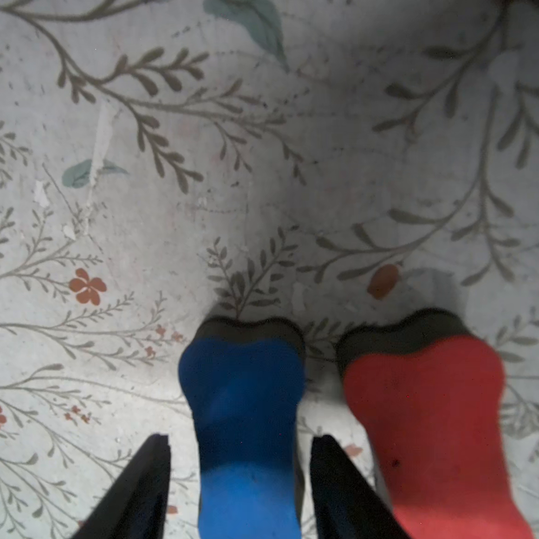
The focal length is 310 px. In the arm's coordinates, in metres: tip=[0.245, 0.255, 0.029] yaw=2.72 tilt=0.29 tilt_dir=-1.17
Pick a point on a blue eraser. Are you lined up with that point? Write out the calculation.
Blue eraser: at (246, 386)
Going straight down, the gripper lands at: (244, 451)
Gap right in the picture ≈ 0.000 m
Gap up in the picture ≈ 0.022 m
Picture right, in the arm's axes = (cos(yaw), sin(yaw)) = (cos(2.72), sin(2.72)) = (-0.912, 0.409)
Picture up, in the arm's axes = (-sin(yaw), cos(yaw)) = (-0.409, -0.912)
Move = gap right × picture right + gap up × picture up = 0.000 × (-0.912, 0.409) + 0.022 × (-0.409, -0.912) = (-0.009, -0.020) m
Goal = tip + move = (0.245, 0.255) + (-0.009, -0.020) = (0.236, 0.235) m
Length of the move = √((-0.009)² + (-0.020)²) = 0.022 m
Lined up (within 0.02 m)? 0.022 ≥ 0.02, so no
